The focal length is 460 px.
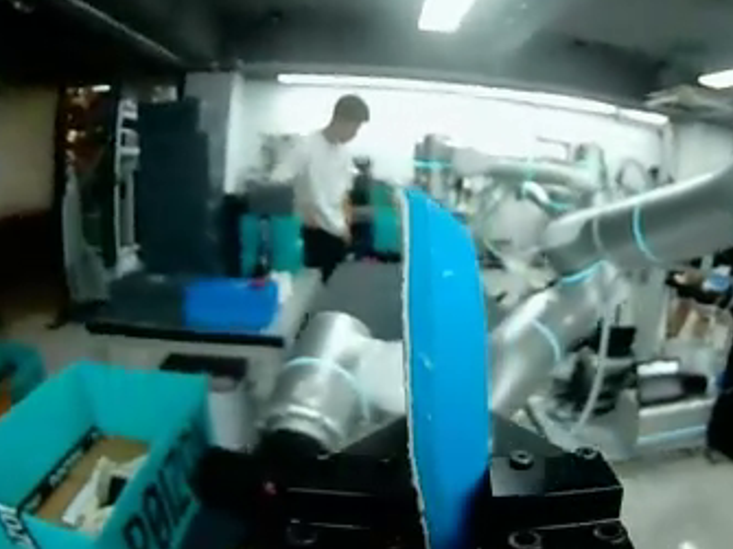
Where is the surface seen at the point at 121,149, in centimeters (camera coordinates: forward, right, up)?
(347.2, -214.3, 100.2)

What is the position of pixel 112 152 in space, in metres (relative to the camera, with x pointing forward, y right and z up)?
(3.468, -2.234, 0.988)

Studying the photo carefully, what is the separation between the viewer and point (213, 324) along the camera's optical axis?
4.976ft

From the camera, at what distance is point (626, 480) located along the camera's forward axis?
1.622 metres

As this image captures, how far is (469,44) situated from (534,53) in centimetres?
70.5

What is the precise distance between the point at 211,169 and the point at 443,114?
10.903ft

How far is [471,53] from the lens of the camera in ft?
13.985

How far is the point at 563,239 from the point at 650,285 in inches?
65.76

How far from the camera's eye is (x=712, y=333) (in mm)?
2155

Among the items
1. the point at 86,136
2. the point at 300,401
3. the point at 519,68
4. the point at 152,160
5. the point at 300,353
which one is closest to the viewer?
the point at 300,401

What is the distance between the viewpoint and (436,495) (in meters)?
0.080

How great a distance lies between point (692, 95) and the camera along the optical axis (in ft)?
12.438

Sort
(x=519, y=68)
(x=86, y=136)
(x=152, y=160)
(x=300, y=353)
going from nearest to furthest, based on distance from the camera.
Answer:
1. (x=300, y=353)
2. (x=152, y=160)
3. (x=86, y=136)
4. (x=519, y=68)

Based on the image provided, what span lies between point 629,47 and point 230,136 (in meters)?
4.209

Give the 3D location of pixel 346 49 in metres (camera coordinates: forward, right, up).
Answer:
(4.367, -0.273, 2.291)

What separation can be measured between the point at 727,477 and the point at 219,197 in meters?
2.569

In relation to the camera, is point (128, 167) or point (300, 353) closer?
point (300, 353)

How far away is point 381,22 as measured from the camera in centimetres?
421.2

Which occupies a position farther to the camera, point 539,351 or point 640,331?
point 640,331

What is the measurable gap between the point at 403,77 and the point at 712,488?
432.8 centimetres

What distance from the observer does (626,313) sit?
191.2cm

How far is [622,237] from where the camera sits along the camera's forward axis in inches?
18.98

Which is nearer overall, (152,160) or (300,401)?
(300,401)
